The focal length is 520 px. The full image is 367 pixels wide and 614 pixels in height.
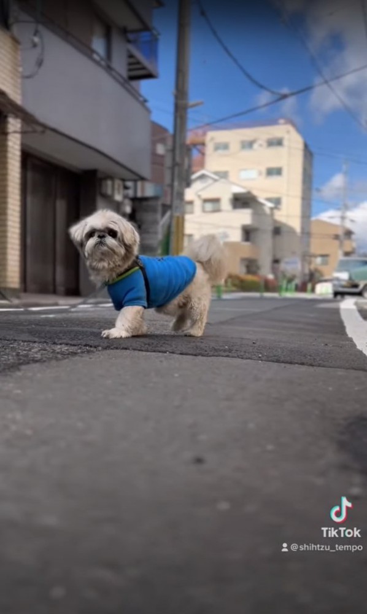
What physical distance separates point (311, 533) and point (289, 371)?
4.55 ft

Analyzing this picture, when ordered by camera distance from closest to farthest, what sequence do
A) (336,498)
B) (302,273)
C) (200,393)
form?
(336,498), (200,393), (302,273)

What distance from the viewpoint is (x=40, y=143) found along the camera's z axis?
31.7 feet

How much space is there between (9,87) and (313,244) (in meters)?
46.9

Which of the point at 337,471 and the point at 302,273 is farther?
the point at 302,273

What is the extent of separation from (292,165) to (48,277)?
35.8 m

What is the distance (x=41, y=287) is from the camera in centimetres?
1095

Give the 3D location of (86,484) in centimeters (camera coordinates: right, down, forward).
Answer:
(-19, 36, 105)

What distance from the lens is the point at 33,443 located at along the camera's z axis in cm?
124

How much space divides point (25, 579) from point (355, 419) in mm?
1119

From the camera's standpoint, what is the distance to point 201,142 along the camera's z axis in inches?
1286

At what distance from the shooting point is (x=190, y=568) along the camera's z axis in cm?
82

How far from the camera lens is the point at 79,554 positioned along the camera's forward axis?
84 cm

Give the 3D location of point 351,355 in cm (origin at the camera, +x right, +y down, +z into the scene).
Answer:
(98, 29, 304)

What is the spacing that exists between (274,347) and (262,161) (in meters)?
43.2

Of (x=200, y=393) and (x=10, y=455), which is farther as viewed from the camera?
(x=200, y=393)

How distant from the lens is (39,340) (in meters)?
3.02

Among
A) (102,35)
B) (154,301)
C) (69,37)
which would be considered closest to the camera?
(154,301)

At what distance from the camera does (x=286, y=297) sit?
20.9 metres

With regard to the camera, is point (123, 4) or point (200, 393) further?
point (123, 4)

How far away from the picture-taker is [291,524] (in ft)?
3.16

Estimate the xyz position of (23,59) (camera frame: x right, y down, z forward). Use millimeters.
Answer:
(-2573, -3960, 8336)

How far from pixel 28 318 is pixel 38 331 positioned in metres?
1.20
